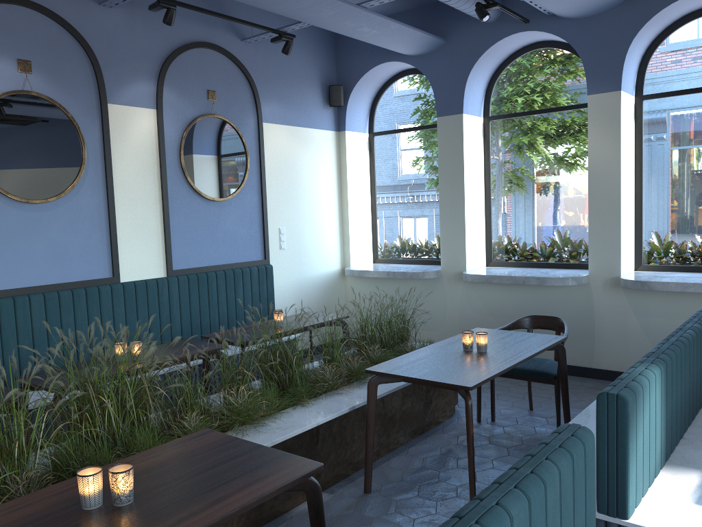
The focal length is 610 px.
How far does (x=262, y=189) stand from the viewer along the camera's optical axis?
6.54 m

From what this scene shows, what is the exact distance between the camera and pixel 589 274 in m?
5.79

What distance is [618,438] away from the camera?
235 centimetres

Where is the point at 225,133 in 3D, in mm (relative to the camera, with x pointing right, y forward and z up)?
(-1271, 6140, 1312)

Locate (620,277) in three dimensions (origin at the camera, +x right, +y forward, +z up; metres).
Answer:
(2.44, 5.51, -0.13)

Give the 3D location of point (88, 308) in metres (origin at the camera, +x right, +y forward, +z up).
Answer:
(-2.15, 5.00, -0.37)

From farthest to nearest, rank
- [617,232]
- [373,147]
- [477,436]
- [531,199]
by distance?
[373,147]
[531,199]
[617,232]
[477,436]

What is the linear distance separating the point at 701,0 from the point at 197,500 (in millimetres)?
5668

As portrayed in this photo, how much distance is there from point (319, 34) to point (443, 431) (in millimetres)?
4885

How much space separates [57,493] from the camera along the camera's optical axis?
2104 millimetres

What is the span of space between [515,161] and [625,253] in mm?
1595

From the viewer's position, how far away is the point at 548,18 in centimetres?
582

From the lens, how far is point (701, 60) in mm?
5495

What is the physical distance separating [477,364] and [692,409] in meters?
1.17

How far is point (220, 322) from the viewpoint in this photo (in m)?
6.06

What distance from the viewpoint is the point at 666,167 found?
5.75m

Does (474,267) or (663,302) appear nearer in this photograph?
(663,302)

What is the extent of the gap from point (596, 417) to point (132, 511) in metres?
1.74

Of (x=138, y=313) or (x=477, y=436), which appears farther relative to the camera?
(x=138, y=313)

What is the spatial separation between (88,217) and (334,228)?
10.4 ft

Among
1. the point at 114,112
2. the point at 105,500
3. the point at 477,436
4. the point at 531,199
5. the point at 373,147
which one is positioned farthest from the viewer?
the point at 373,147

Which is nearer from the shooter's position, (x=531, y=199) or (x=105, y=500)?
(x=105, y=500)

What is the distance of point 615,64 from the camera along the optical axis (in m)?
5.48
